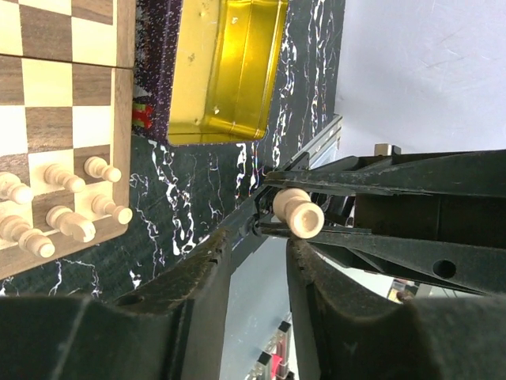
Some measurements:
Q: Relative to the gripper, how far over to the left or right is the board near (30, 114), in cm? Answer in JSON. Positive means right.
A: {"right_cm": -14.3}
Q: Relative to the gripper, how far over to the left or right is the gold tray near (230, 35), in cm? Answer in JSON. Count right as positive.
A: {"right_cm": -3.4}
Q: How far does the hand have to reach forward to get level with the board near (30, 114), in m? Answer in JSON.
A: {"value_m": 0.091}
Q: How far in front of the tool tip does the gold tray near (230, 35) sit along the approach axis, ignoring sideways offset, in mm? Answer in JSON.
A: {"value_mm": 303}
